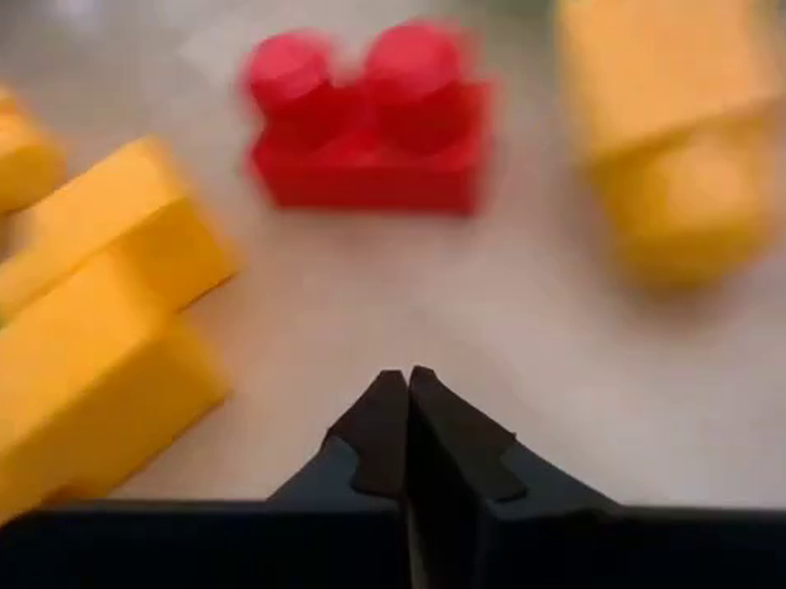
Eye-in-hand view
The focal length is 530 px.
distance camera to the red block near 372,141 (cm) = 13.2
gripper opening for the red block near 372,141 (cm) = 3.8
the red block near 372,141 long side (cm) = 5.5
